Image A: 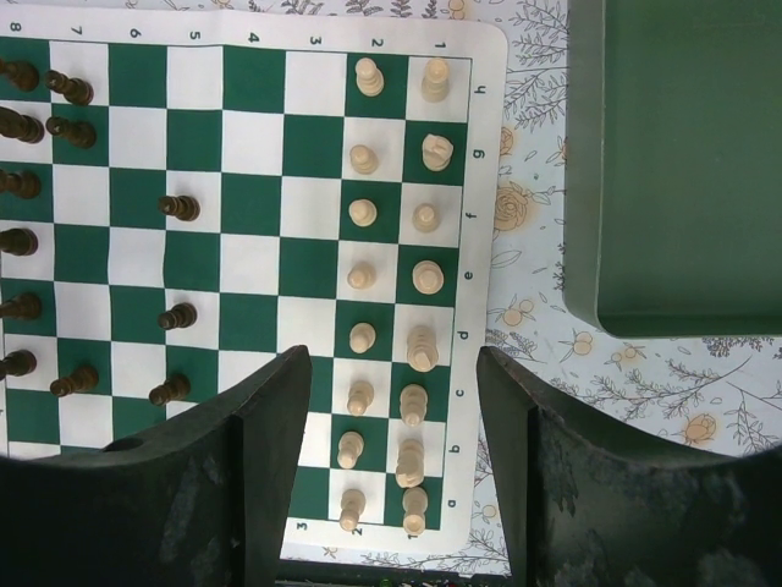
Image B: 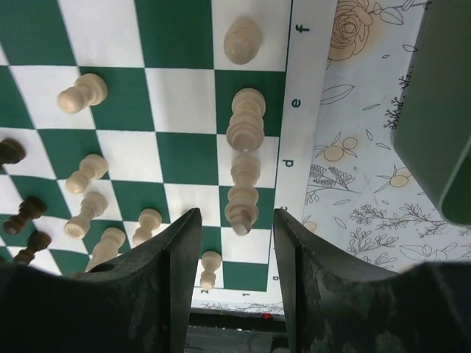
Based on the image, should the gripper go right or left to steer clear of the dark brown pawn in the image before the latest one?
right

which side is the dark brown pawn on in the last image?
left

